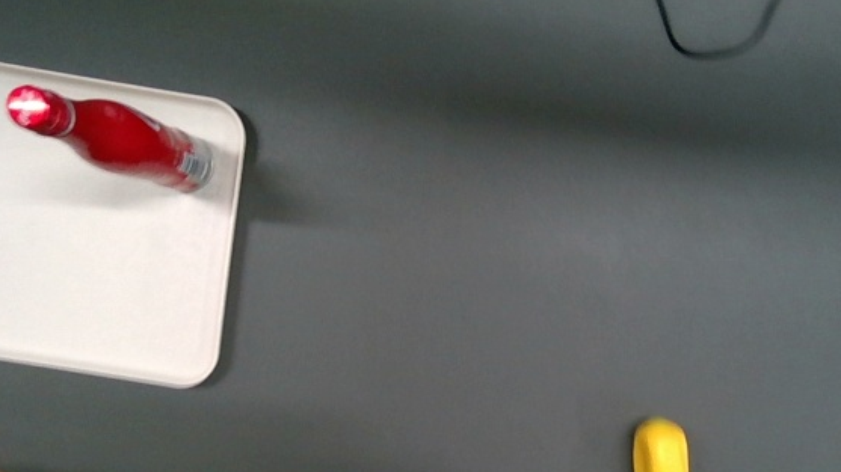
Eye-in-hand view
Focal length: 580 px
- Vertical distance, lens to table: 55.4 centimeters
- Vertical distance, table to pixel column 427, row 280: 0.0 centimeters
